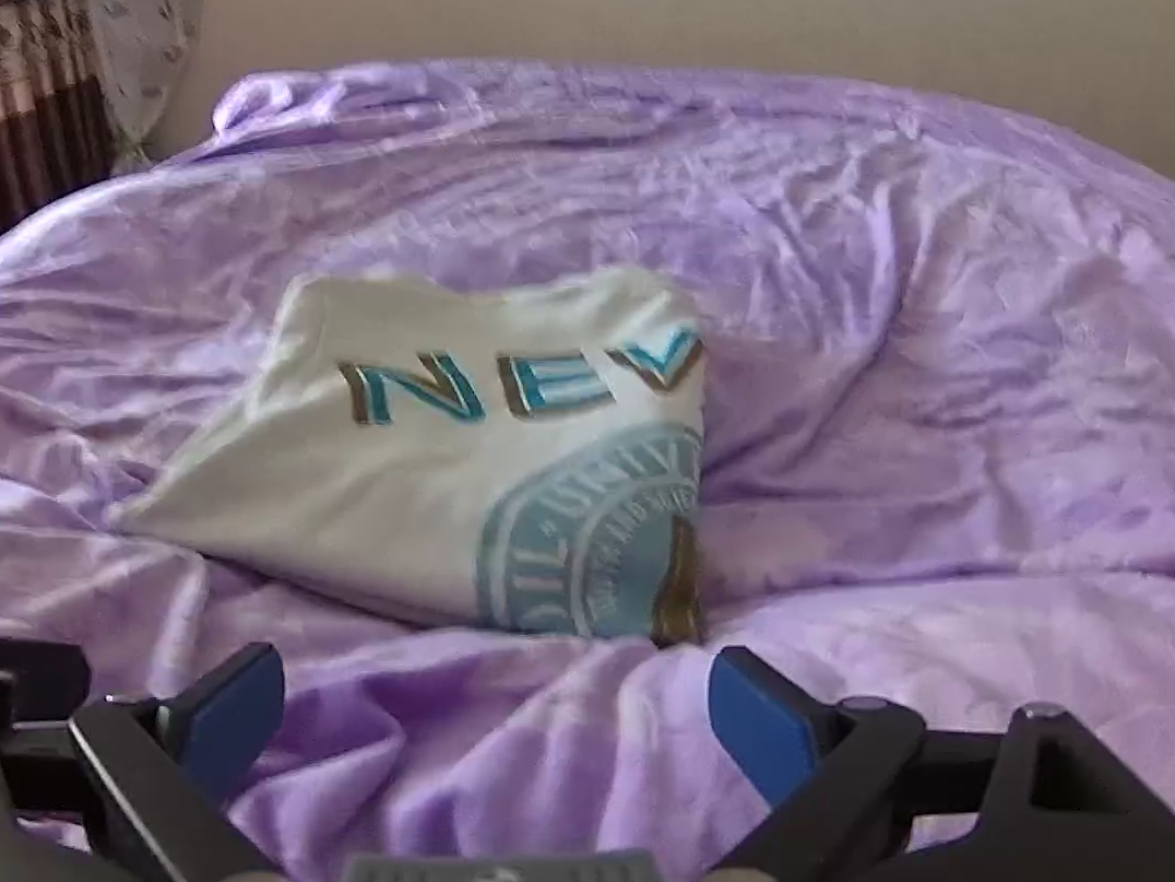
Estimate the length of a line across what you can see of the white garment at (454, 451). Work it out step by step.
True size ~ 24.4 cm
Endpoints: (181, 448), (699, 455)
Apparent size = sqrt((699 - 181)**2 + (455 - 448)**2) = 518 px
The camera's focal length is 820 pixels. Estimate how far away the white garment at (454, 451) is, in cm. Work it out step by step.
Distance = focal length * true size / apparent size = 820 * 24.4 / 518 = 38.6 cm
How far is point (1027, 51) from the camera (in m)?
1.595
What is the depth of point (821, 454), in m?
0.408
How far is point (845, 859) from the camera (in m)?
0.063
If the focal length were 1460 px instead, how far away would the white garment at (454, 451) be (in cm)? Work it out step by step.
Distance = focal length * true size / apparent size = 1460 * 24.4 / 518 = 68.8 cm
